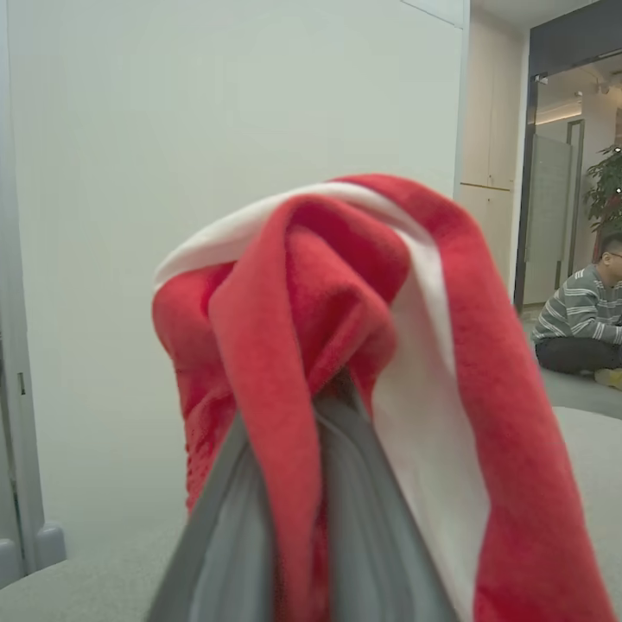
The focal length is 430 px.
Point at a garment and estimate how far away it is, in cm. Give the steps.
Pixel: (582, 312)
Edges: (581, 336), (582, 269)
Span in pixels = √((582 - 581)² + (336 - 269)²) = 67 px
Real span ≈ 34.7 cm
Distance from the camera = focal length × real span / span in pixels = 430 × 34.7 / 67 = 222.7 cm
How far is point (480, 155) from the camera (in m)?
3.46
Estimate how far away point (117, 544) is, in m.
0.48
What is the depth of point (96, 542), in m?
0.72
